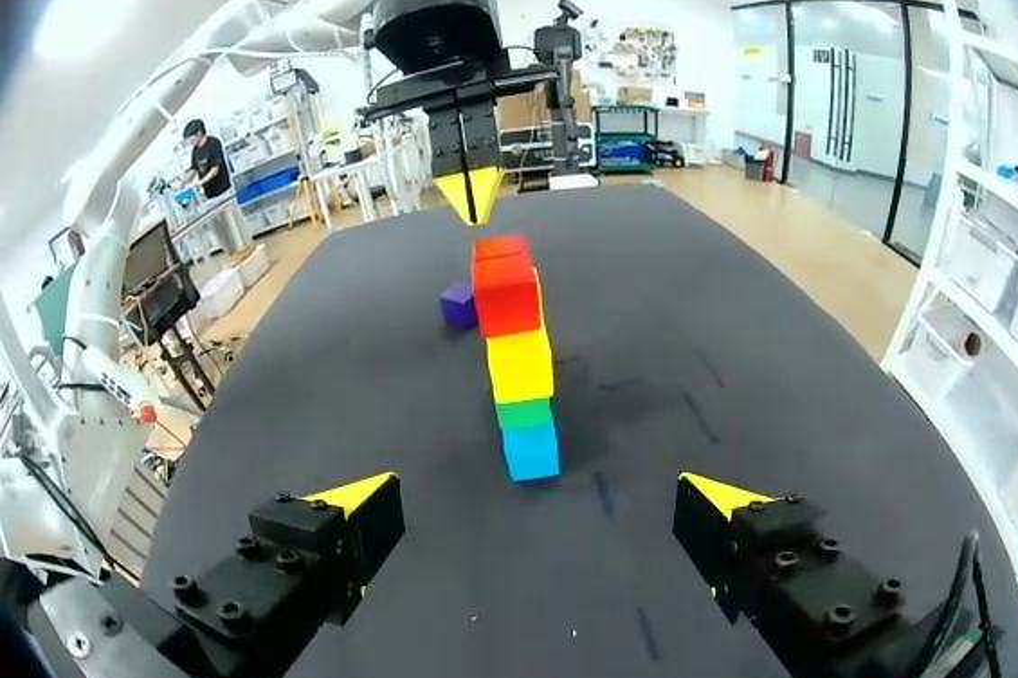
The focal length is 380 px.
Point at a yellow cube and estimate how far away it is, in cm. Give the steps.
Pixel: (518, 359)
Endpoints: (516, 334), (525, 398)
Span in pixels = √((525 - 516)² + (398 - 334)²) = 65 px
Real span ≈ 3.3 cm
Distance = focal length · real span / span in pixels = 380 · 3.3 / 65 = 19.3 cm
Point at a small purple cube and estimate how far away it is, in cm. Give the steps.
Pixel: (458, 303)
Endpoints: (454, 283), (462, 329)
Span in pixels = √((462 - 454)² + (329 - 283)²) = 47 px
Real span ≈ 4.5 cm
Distance = focal length · real span / span in pixels = 380 · 4.5 / 47 = 36.4 cm
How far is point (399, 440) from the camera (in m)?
0.251
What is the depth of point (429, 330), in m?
0.357
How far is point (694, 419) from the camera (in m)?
0.250
